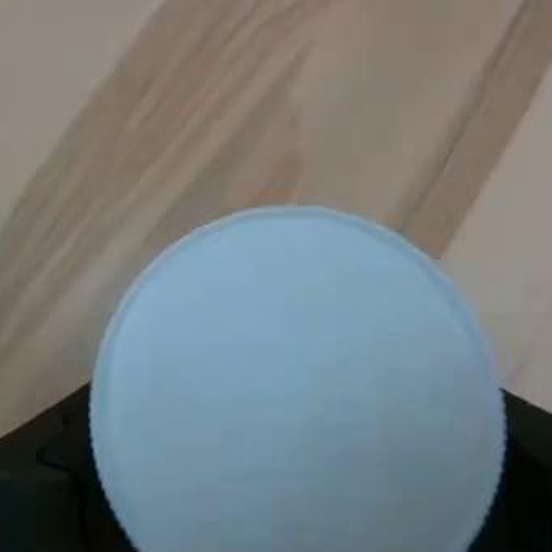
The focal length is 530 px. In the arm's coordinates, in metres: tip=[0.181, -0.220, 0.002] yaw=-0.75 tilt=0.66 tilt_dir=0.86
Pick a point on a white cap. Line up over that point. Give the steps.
White cap: at (301, 418)
Going straight down, the gripper lands at: (273, 363)
Offset right in the picture: about 0.001 m
Offset up in the picture: about -0.013 m
Picture right, in the arm's axes = (cos(yaw), sin(yaw)) = (cos(-0.75), sin(-0.75)) = (0.732, -0.682)
Picture up, in the arm's axes = (-sin(yaw), cos(yaw)) = (0.682, 0.732)
Move = offset right * picture right + offset up * picture up = 0.001 * (0.732, -0.682) + (-0.013) * (0.682, 0.732) = (-0.008, -0.010) m
New position = tip + move = (0.181, -0.220) + (-0.008, -0.010) = (0.173, -0.230) m
Distance to move = sqrt((-0.008)^2 + (-0.010)^2) = 0.013 m
Lined up before moving (within 0.02 m)? 0.013 < 0.02, so yes
